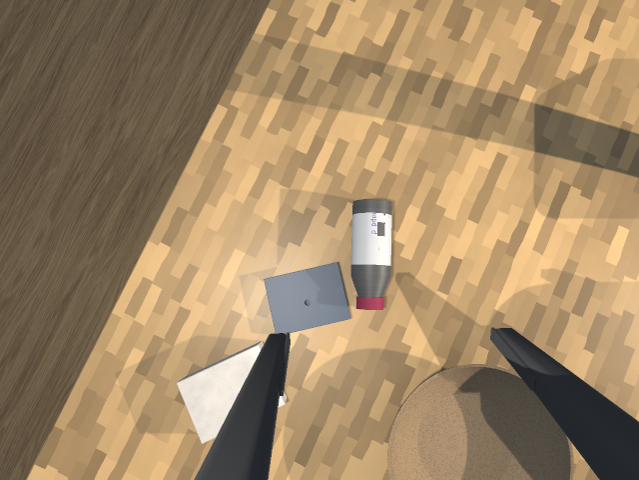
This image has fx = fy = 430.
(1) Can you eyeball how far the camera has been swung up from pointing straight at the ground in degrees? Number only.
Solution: 6
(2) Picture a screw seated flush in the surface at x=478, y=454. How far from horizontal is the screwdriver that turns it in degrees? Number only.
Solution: 90
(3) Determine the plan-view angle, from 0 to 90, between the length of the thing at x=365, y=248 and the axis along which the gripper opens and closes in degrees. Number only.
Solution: 87
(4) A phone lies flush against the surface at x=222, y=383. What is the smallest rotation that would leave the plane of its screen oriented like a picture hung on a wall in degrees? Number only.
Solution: 90
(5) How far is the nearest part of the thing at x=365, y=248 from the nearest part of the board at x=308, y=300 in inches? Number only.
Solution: 0.4
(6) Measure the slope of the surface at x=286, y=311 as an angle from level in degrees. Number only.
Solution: 0
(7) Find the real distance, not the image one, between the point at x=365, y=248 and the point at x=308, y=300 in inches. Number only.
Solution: 3.7
